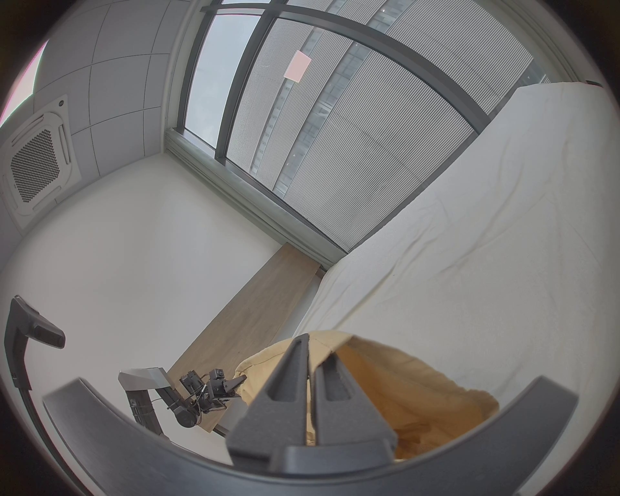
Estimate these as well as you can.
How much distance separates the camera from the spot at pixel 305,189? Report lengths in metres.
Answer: around 1.37 metres
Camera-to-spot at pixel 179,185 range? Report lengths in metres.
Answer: around 1.41 metres
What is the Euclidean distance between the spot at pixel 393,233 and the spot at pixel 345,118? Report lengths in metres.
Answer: around 0.82 metres
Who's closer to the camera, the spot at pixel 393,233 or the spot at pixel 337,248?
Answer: the spot at pixel 393,233
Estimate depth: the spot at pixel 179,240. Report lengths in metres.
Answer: around 1.15 metres
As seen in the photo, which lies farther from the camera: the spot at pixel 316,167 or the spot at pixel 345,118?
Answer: the spot at pixel 316,167
